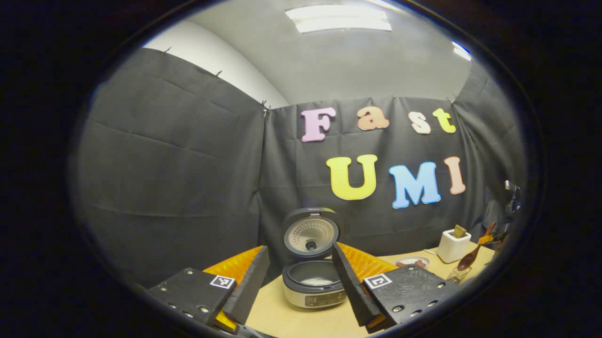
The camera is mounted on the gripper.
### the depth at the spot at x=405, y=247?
2.4 ft

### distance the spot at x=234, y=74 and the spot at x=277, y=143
5.4 ft

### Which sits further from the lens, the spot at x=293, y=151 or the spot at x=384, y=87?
The spot at x=384, y=87

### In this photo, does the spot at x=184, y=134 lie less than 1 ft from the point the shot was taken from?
No

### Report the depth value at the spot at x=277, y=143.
4.2 ft

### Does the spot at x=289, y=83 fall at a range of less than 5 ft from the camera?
No

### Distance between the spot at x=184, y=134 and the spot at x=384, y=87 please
10.4 ft

